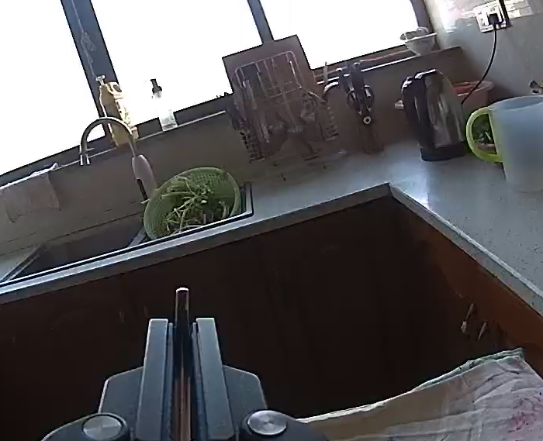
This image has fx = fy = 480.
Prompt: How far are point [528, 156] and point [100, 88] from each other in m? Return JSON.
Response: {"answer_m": 1.40}

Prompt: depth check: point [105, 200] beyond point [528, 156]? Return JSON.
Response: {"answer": true}

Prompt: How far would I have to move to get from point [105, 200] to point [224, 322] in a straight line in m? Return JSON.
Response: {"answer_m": 0.73}

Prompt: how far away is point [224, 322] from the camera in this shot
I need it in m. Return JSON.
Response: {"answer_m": 1.23}

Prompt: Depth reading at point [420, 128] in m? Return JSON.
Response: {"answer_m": 1.19}

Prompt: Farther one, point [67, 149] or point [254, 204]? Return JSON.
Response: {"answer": "point [67, 149]"}

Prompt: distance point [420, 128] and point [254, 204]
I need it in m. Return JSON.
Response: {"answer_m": 0.50}

